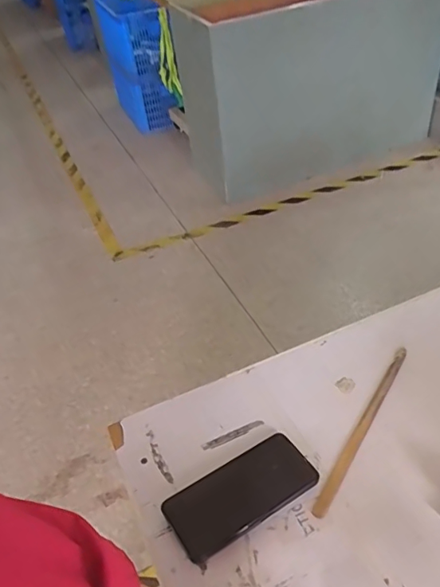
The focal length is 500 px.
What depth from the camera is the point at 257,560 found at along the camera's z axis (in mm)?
484

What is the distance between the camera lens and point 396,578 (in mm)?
455

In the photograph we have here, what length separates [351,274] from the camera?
203.1 centimetres

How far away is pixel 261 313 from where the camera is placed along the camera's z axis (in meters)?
1.93

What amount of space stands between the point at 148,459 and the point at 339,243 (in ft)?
5.62

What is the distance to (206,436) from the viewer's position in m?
0.60

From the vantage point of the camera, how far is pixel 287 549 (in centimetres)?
48.9

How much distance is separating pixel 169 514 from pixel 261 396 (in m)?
0.19

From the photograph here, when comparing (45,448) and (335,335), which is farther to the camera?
(45,448)

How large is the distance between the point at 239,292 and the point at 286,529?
1580mm

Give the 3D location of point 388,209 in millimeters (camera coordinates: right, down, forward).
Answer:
(763, -376, 2254)

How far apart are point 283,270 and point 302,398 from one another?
4.801ft

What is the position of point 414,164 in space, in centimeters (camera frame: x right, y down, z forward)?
(100.1, -66.1, 258.2)

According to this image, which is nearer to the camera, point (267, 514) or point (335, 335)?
point (267, 514)

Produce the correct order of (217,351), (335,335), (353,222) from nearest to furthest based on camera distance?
(335,335) < (217,351) < (353,222)

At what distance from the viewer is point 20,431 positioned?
166.6 cm

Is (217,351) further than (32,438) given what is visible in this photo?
Yes

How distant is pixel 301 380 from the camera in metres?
0.65

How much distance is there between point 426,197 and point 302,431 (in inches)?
78.21

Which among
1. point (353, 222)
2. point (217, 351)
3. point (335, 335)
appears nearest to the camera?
point (335, 335)

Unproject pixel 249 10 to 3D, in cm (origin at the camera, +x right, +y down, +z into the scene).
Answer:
(12.4, -111.7, 209.8)

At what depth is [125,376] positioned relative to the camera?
5.687 ft

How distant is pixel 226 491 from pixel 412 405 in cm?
25.9
